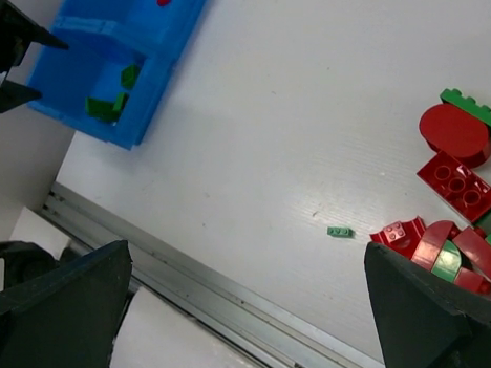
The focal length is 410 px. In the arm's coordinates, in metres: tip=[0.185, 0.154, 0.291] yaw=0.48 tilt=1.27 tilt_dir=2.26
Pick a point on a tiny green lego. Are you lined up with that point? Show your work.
Tiny green lego: at (340, 231)
Spot straight below the gripper: (432, 304)
Error right in the picture ≈ -0.081 m
Error up in the picture ≈ 0.079 m
Picture right, in the arm's axes = (cos(yaw), sin(yaw)) = (cos(0.48), sin(0.48)) = (0.887, 0.462)
Picture up, in the arm's axes = (-sin(yaw), cos(yaw)) = (-0.462, 0.887)
Move = error right × picture right + error up × picture up = -0.081 × (0.887, 0.462) + 0.079 × (-0.462, 0.887) = (-0.108, 0.033) m
New position = tip + move = (0.185, 0.154) + (-0.108, 0.033) = (0.077, 0.187) m
Distance to move = √((-0.108)² + 0.033²) = 0.113 m
Lined up (within 0.02 m)? 0.113 ≥ 0.02, so no
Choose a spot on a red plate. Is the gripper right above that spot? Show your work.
Red plate: at (459, 186)
Spot straight below the gripper: (432, 304)
Error right in the picture ≈ 0.042 m
Error up in the picture ≈ 0.093 m
Picture right, in the arm's axes = (cos(yaw), sin(yaw)) = (cos(0.48), sin(0.48)) = (0.887, 0.462)
Picture up, in the arm's axes = (-sin(yaw), cos(yaw)) = (-0.462, 0.887)
Move = error right × picture right + error up × picture up = 0.042 × (0.887, 0.462) + 0.093 × (-0.462, 0.887) = (-0.006, 0.102) m
New position = tip + move = (0.185, 0.154) + (-0.006, 0.102) = (0.179, 0.256) m
Distance to move = √((-0.006)² + 0.102²) = 0.102 m
Lined up (within 0.02 m)? 0.102 ≥ 0.02, so no
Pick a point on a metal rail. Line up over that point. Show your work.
Metal rail: at (263, 317)
Spot straight below the gripper: (432, 304)
Error right in the picture ≈ -0.183 m
Error up in the picture ≈ -0.004 m
Picture right, in the arm's axes = (cos(yaw), sin(yaw)) = (cos(0.48), sin(0.48)) = (0.887, 0.462)
Picture up, in the arm's axes = (-sin(yaw), cos(yaw)) = (-0.462, 0.887)
Move = error right × picture right + error up × picture up = -0.183 × (0.887, 0.462) + (-0.004) × (-0.462, 0.887) = (-0.160, -0.088) m
New position = tip + move = (0.185, 0.154) + (-0.160, -0.088) = (0.025, 0.066) m
Distance to move = √((-0.160)² + (-0.088)²) = 0.183 m
Already lined up (within 0.02 m)? 0.183 ≥ 0.02, so no
